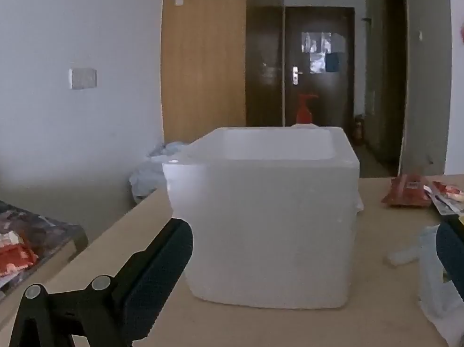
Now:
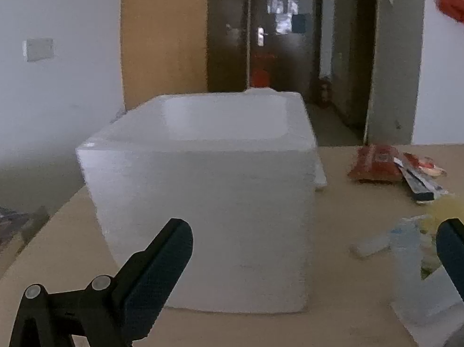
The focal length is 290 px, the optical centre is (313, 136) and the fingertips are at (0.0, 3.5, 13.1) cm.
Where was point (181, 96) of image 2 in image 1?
[238, 128]
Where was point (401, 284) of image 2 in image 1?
[426, 287]
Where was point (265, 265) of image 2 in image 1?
[314, 263]
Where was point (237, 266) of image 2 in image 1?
[287, 268]
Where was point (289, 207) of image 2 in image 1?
[337, 214]
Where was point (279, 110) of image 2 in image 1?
[325, 139]
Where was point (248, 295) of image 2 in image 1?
[296, 293]
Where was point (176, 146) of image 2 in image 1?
[242, 165]
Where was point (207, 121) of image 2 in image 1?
[264, 148]
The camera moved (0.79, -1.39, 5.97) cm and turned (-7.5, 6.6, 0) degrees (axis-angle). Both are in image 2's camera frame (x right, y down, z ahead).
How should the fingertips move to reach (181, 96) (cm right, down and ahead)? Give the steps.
In image 1: (238, 128)
Lens distortion: too large to triangulate
Depth ≈ 30.7 cm
Right of the camera ≈ -15.1 cm
Down from the camera ≈ -4.6 cm
From the fingertips = (right, down, depth) − fingertips = (-15.1, -4.6, 30.7) − (0.0, 3.5, 13.1) = (-15.1, -8.1, 17.6) cm
If I closed now, would that point be between the fingertips? no
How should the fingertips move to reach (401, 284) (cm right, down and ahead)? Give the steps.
In image 1: (426, 287)
Lens distortion: too large to triangulate
Depth ≈ 21.4 cm
Right of the camera ≈ 7.5 cm
Down from the camera ≈ 12.6 cm
From the fingertips = (right, down, depth) − fingertips = (7.5, 12.6, 21.4) − (0.0, 3.5, 13.1) = (7.5, 9.1, 8.3) cm
If I closed now, would that point be between the fingertips? no
